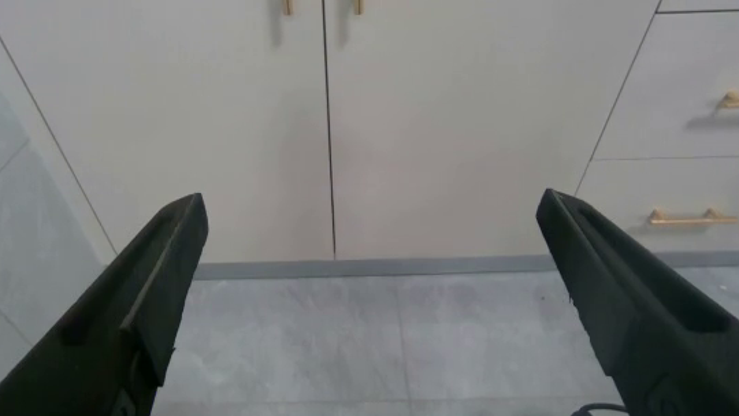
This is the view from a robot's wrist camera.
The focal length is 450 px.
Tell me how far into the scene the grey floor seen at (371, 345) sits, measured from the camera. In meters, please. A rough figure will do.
0.88 meters.
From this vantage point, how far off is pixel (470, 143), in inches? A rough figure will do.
28 inches.
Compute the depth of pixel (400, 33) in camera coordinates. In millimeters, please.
587 millimeters.
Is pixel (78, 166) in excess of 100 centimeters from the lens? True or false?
False.
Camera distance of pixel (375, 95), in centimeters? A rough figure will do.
64 centimeters.
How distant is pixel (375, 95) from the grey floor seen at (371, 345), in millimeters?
495 millimeters.
